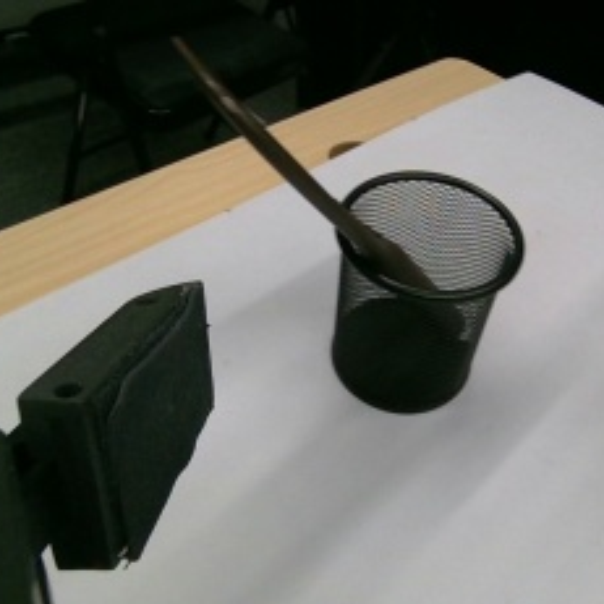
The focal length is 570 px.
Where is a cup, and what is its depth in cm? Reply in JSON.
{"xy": [406, 335], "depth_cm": 26.6}
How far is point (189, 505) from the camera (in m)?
0.267
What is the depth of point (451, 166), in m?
0.475
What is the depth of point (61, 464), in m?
0.068
